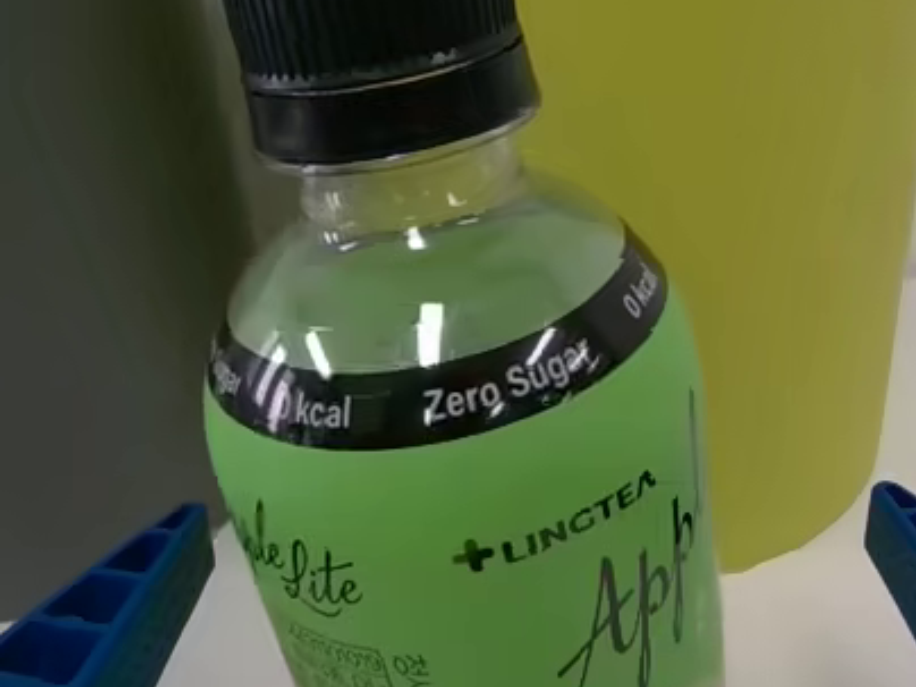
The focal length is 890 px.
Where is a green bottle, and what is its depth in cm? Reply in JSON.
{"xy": [463, 456], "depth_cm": 8.5}
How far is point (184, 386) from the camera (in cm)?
30.2
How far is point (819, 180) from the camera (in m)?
0.220
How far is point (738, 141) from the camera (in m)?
0.206
